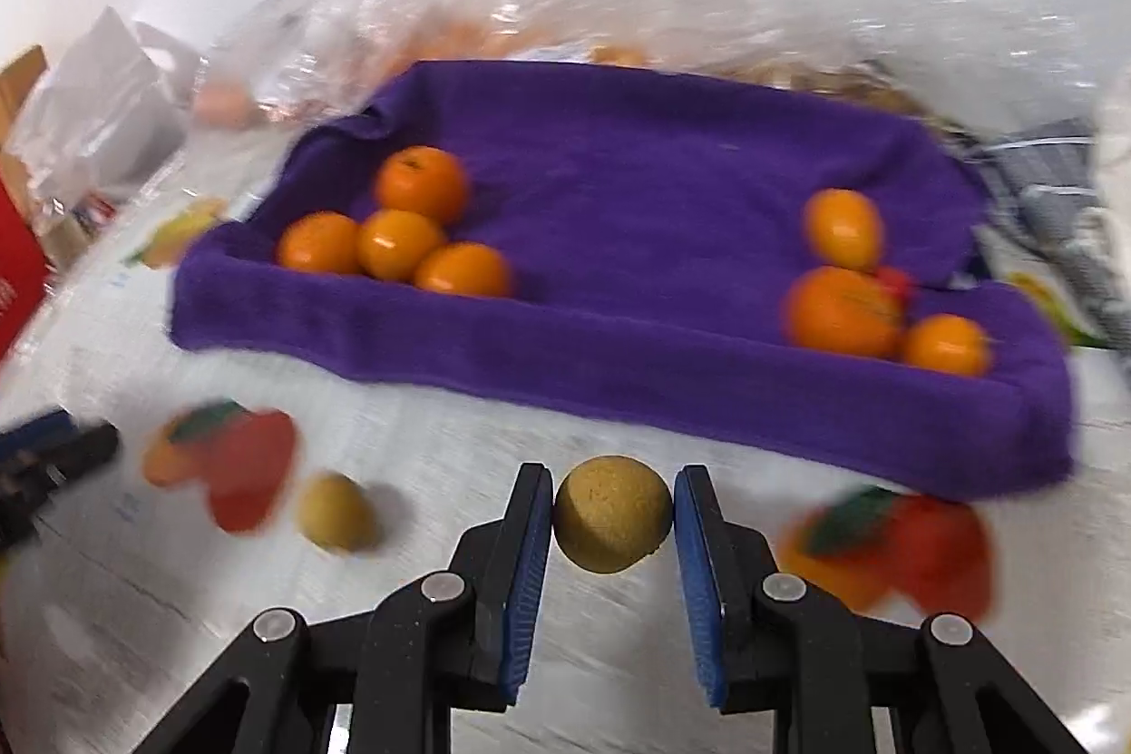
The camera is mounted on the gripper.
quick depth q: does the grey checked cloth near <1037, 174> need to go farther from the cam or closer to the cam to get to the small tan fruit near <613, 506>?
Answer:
closer
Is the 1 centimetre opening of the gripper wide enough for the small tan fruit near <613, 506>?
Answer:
no
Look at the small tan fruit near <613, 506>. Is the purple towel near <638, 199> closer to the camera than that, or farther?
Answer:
farther
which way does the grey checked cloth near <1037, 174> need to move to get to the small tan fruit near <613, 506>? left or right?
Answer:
left
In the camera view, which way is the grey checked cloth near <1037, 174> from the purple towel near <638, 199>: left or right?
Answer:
right
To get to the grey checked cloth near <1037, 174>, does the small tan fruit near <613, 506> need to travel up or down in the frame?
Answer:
up
